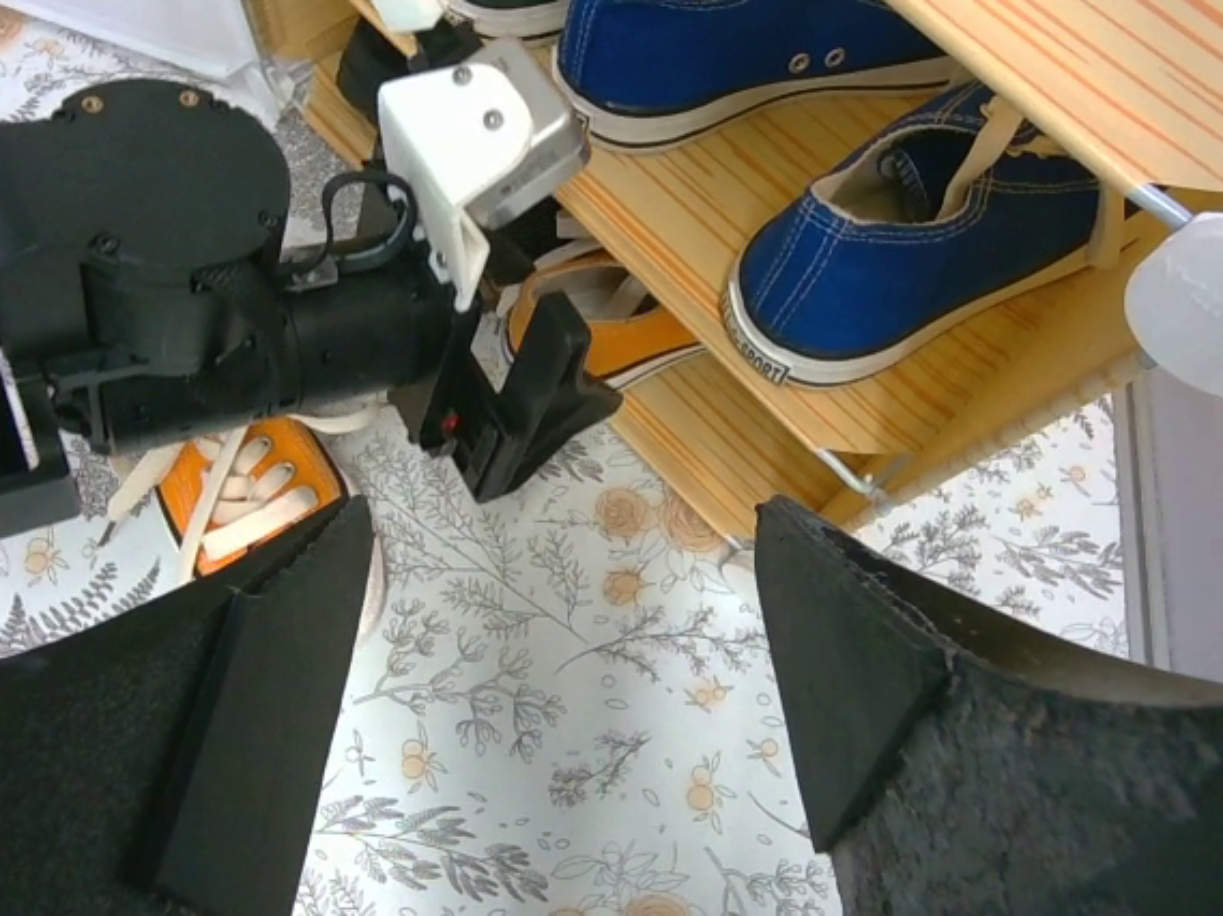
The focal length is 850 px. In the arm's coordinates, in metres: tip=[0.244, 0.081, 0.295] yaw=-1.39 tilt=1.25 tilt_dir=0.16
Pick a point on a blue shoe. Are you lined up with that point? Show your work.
Blue shoe: pixel (959, 211)
Spot straight below the gripper: (517, 659)
Gap right in the image ≈ 0.139 m
Gap up in the image ≈ 0.127 m
Image right, in the arm's axes = (cos(yaw), sin(yaw)) = (cos(-1.39), sin(-1.39)) = (0.180, -0.984)
Image up, in the arm's axes = (-sin(yaw), cos(yaw)) = (0.984, 0.180)
Move = gap right · image right + gap up · image up = 0.139 · (0.180, -0.984) + 0.127 · (0.984, 0.180) = (0.150, -0.114) m
New position = tip + move = (0.244, 0.081) + (0.150, -0.114) = (0.394, -0.033) m
Distance to move = √(0.150² + (-0.114)²) = 0.188 m
Lined up (within 0.02 m)? 0.188 ≥ 0.02, so no
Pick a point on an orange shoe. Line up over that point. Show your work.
Orange shoe: pixel (639, 340)
Spot straight below the gripper: (517, 659)
Gap right in the image ≈ 0.054 m
Gap up in the image ≈ 0.146 m
Image right, in the arm's axes = (cos(yaw), sin(yaw)) = (cos(-1.39), sin(-1.39)) = (0.180, -0.984)
Image up, in the arm's axes = (-sin(yaw), cos(yaw)) = (0.984, 0.180)
Move = gap right · image right + gap up · image up = 0.054 · (0.180, -0.984) + 0.146 · (0.984, 0.180) = (0.153, -0.027) m
New position = tip + move = (0.244, 0.081) + (0.153, -0.027) = (0.397, 0.054) m
Distance to move = √(0.153² + (-0.027)²) = 0.155 m
Lined up already (within 0.02 m)? 0.155 ≥ 0.02, so no
